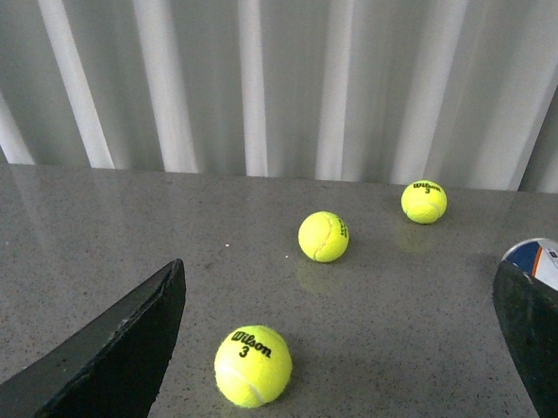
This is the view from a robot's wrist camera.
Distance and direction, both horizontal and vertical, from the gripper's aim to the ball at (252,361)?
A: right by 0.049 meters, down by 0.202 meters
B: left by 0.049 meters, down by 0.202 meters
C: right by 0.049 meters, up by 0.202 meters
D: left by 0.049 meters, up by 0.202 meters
B

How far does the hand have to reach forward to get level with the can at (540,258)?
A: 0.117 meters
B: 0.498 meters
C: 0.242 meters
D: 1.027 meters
C

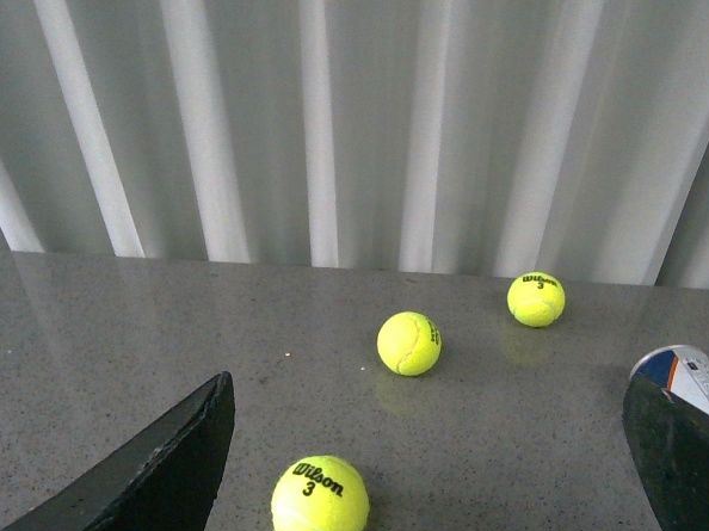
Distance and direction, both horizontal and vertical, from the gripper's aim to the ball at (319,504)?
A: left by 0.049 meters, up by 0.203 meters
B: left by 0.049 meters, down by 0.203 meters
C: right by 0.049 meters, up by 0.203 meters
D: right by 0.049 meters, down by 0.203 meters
B

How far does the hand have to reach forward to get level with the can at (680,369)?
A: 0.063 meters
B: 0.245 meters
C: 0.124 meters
B

